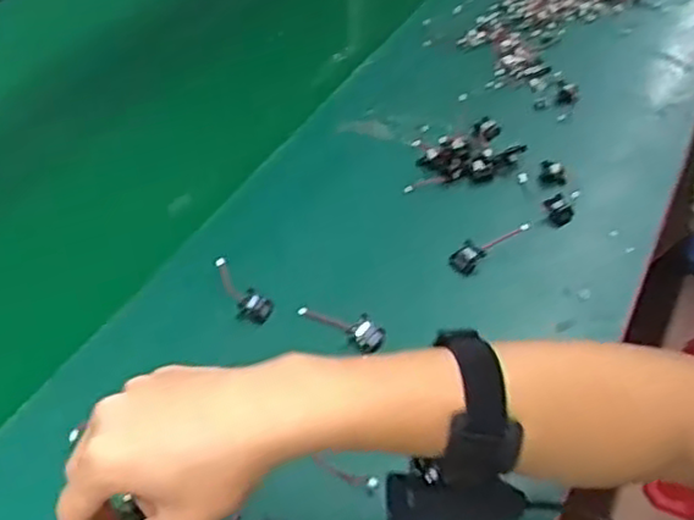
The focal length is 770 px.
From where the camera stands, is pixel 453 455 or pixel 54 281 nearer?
pixel 453 455

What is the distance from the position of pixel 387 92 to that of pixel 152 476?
540 mm

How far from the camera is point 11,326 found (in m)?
0.783

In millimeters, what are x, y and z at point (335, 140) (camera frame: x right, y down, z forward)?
(-11, -114, 743)

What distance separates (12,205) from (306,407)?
0.560 m

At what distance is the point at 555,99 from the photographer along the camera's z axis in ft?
2.618

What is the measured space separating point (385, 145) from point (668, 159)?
255mm

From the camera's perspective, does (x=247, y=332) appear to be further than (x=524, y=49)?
No

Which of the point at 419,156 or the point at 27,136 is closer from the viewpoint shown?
the point at 419,156

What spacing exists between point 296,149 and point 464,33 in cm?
27.9

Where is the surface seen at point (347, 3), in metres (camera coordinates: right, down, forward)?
(0.001, -0.664, 2.000)

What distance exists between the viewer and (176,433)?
1.142 ft

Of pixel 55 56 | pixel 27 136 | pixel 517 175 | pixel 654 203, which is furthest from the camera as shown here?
pixel 55 56

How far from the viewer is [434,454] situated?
0.374 metres

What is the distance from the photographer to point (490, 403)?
0.361 m

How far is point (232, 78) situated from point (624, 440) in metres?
0.606

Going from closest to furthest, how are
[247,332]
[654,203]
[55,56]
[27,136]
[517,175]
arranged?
[247,332] < [654,203] < [517,175] < [27,136] < [55,56]

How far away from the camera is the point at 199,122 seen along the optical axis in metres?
0.796

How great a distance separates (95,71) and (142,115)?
0.113m

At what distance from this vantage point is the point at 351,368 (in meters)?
0.371

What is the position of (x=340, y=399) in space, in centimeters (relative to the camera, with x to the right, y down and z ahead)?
(-0.3, 6.4, 35.5)

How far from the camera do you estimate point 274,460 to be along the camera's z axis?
34.7 centimetres

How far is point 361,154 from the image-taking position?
2.388 ft
